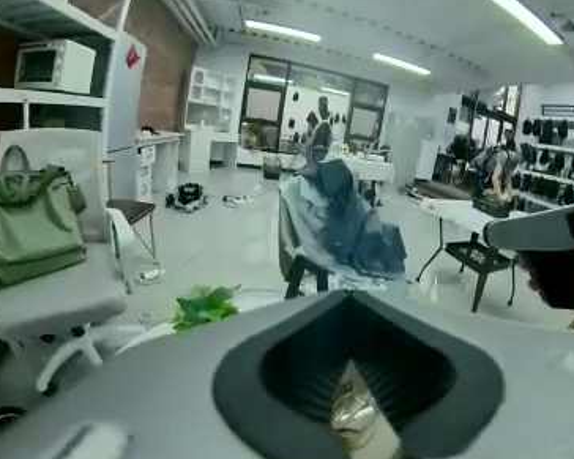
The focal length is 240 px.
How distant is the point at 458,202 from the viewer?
1.415 metres

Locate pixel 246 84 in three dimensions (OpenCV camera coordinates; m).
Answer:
(-0.924, -2.823, 4.252)

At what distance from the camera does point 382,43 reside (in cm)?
293.6

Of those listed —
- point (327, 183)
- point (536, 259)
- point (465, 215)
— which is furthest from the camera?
point (465, 215)

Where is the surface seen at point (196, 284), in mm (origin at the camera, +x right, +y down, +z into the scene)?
(-553, 344, 1499)

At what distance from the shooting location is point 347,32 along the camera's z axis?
2.881 m

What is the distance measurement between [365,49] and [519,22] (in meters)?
2.687

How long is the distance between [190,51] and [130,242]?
453.4cm

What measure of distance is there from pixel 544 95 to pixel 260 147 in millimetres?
7426

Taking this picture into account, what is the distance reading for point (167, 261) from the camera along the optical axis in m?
1.667

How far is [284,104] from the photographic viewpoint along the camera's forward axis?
434.2 centimetres

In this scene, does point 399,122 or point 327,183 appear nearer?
point 327,183

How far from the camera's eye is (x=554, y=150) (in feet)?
5.627

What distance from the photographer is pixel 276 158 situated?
4.140m

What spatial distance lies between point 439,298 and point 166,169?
307.9cm

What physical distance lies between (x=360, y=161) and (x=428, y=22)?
2.236m

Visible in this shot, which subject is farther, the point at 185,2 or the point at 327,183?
the point at 185,2

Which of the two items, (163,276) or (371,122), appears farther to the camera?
(371,122)

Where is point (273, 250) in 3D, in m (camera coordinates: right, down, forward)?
(-0.110, 0.169, 2.021)

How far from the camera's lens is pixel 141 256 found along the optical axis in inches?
64.49

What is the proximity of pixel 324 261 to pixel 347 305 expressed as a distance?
872mm

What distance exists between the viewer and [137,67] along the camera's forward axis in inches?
59.25

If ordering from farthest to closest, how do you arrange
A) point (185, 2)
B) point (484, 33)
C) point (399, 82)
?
point (399, 82) > point (185, 2) > point (484, 33)
